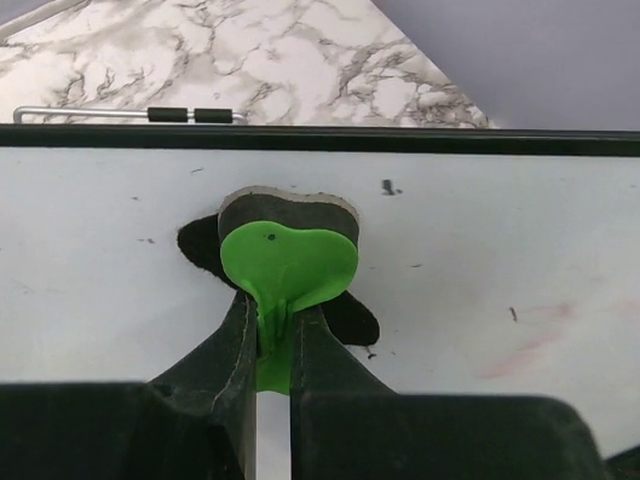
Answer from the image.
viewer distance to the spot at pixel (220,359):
92 millimetres.
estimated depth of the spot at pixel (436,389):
171 millimetres.
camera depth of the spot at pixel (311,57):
497 millimetres.
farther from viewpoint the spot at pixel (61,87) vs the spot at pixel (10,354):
The spot at pixel (61,87).
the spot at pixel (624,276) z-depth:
141 millimetres.
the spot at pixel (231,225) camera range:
122 millimetres.
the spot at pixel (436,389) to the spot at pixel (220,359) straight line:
104 millimetres.
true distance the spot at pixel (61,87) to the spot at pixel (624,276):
467 millimetres.
